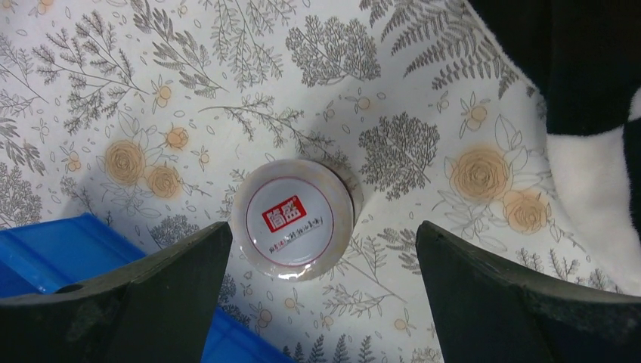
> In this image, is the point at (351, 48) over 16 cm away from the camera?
Yes.
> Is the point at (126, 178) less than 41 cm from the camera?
Yes.
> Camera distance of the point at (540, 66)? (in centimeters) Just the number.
20.6
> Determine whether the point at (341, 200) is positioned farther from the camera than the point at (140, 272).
Yes.
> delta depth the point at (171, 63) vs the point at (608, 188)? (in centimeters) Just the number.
9.0
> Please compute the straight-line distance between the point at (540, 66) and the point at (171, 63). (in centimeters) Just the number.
27.0
